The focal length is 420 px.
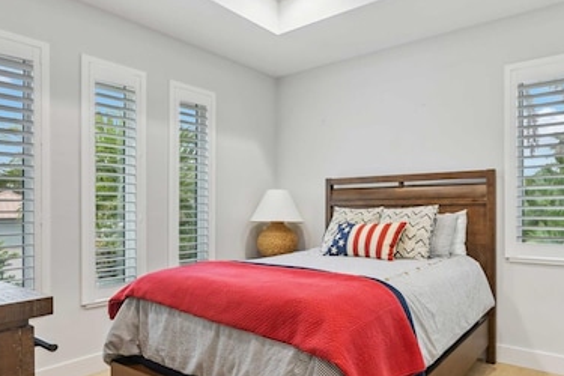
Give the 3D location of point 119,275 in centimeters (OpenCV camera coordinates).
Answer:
(-120, 68, 338)

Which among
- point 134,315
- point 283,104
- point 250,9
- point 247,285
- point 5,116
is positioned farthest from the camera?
point 283,104

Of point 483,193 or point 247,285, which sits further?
point 483,193

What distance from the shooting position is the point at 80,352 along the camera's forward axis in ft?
10.4

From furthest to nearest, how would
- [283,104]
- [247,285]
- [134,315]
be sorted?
1. [283,104]
2. [134,315]
3. [247,285]

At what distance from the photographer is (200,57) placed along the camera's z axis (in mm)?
4055

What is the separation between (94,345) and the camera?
3234 mm

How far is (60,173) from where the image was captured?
10.3 ft

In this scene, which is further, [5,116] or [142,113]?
[142,113]

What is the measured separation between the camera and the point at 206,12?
131 inches

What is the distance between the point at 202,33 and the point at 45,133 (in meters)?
1.46

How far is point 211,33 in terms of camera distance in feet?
12.2

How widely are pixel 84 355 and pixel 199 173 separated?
5.57 ft

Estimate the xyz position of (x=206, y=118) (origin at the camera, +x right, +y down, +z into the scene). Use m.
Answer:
(-0.66, -0.64, 4.07)

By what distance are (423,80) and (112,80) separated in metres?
2.52

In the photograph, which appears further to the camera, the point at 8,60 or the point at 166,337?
the point at 8,60

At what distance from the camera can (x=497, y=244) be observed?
120 inches

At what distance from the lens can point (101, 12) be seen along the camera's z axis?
3.40 meters

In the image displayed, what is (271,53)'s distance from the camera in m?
4.09

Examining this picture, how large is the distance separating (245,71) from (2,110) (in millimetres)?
2211

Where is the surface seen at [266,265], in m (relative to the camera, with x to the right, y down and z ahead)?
(-0.08, 0.49, 2.63)

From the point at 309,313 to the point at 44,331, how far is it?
223 cm

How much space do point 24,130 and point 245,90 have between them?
6.76ft
